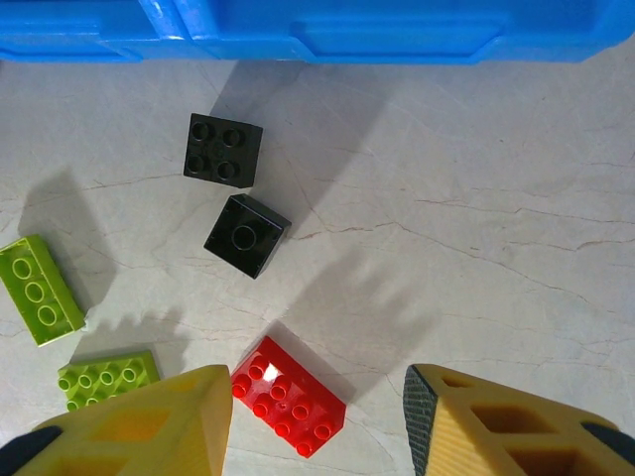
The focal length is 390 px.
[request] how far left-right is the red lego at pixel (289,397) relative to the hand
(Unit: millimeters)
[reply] Left: 15 mm
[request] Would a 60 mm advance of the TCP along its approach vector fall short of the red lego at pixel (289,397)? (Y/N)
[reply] Y
